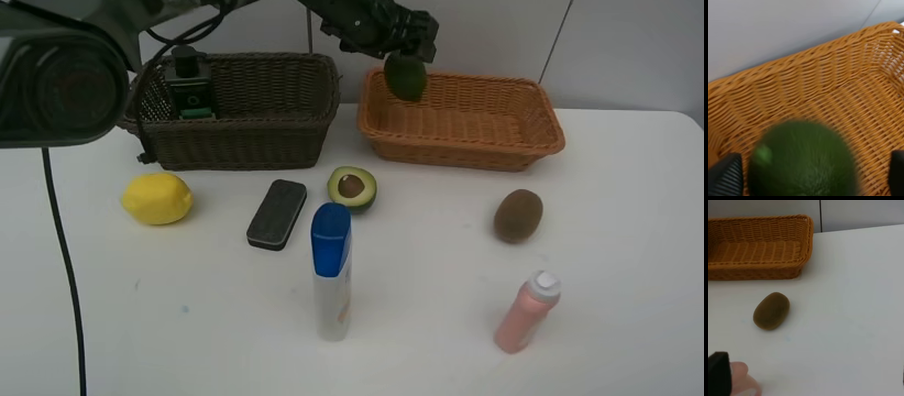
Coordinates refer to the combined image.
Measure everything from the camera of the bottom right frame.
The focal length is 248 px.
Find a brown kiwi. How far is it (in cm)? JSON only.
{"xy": [771, 311], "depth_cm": 45.5}
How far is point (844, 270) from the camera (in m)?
0.56
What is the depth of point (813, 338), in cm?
44.5
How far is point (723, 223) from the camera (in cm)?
64.7
